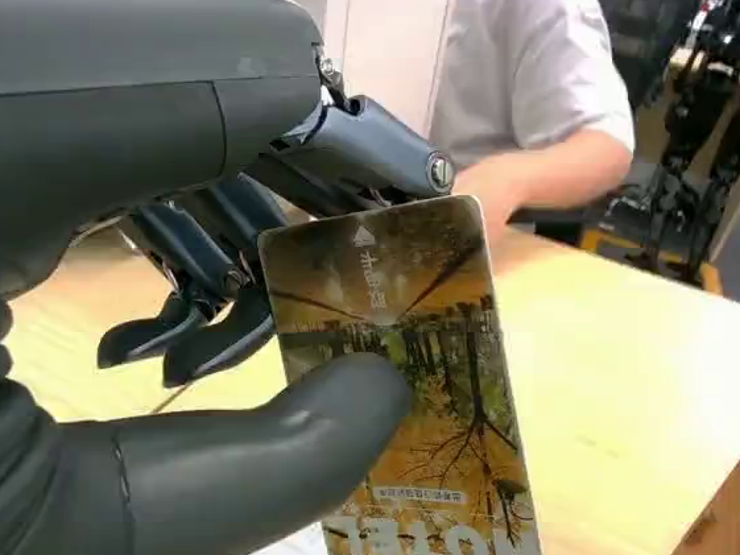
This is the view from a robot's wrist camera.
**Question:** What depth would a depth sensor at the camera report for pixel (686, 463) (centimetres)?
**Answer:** ~34.1 centimetres.

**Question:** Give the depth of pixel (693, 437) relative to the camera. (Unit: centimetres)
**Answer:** ~36.2 centimetres.

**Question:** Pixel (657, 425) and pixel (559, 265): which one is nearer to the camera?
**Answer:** Pixel (657, 425).

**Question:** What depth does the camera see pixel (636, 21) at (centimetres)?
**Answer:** ~76.6 centimetres.

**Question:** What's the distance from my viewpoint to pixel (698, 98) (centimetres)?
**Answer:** ~170.0 centimetres.

